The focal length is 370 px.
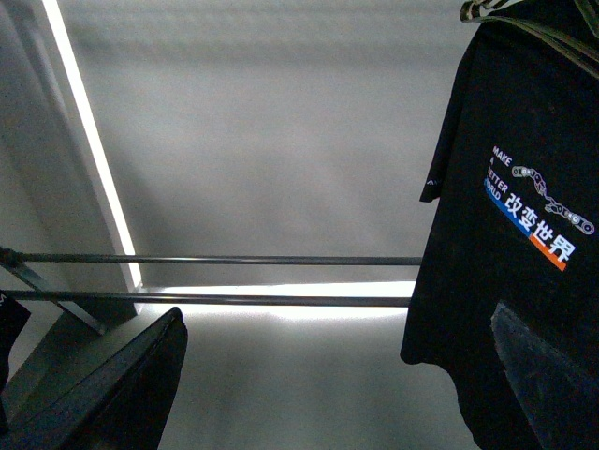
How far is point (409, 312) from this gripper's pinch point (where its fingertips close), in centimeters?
82.6

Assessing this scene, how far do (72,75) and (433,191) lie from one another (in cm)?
121.0

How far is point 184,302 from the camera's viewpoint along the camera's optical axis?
88.2 centimetres

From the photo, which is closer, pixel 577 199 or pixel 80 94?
pixel 577 199

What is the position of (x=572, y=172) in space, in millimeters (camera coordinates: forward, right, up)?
(450, 332, 70)

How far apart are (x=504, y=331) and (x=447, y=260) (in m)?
0.696

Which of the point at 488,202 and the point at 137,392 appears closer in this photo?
the point at 137,392

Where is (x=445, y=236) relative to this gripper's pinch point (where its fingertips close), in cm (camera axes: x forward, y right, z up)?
(62.7, 27.6, 0.9)

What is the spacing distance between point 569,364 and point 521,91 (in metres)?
0.550

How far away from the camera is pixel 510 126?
0.548 m

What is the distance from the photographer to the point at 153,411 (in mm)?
83

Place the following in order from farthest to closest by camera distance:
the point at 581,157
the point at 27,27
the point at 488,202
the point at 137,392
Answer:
the point at 27,27 → the point at 488,202 → the point at 581,157 → the point at 137,392

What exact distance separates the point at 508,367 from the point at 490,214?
59.2 cm

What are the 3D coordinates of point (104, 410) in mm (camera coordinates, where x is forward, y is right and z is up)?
(66, -35, -32)

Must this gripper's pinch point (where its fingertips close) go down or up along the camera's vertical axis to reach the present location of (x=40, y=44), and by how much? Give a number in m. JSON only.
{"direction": "up", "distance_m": 0.600}

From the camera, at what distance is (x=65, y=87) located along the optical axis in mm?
1214

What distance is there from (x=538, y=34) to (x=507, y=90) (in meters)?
0.129

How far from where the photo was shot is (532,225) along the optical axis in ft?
1.722

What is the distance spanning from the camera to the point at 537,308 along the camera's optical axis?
0.522 meters

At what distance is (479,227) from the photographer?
65.5 centimetres

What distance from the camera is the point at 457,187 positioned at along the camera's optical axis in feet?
2.204

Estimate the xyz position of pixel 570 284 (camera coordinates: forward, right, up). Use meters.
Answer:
(0.463, 0.339, -0.069)

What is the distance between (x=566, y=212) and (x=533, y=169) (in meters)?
0.082

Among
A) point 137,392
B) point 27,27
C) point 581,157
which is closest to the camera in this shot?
point 137,392

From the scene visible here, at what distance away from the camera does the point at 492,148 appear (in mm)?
595

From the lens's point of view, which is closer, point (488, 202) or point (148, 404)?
point (148, 404)

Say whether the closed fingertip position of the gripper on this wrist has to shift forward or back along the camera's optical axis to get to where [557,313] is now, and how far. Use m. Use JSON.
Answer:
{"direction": "forward", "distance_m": 0.385}
